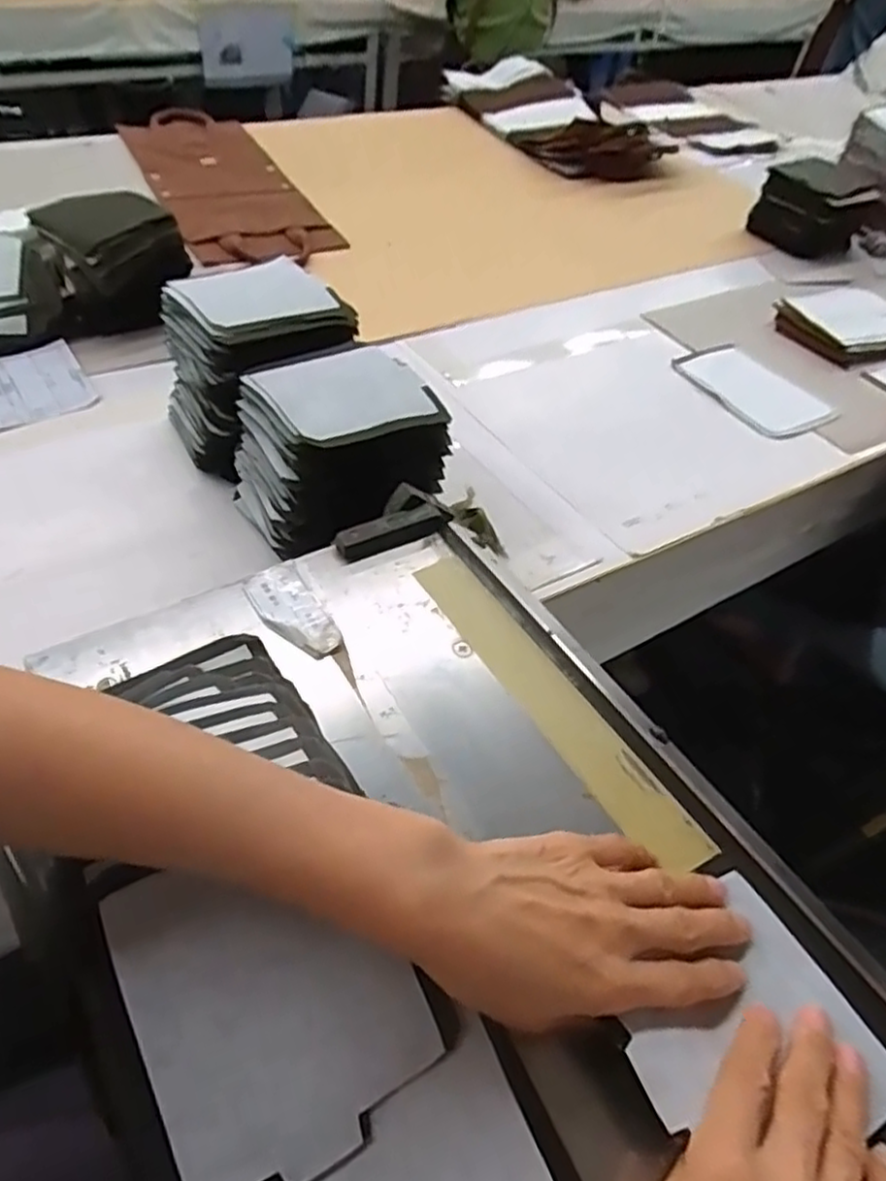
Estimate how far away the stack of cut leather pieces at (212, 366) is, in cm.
72.5
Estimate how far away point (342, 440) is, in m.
0.589
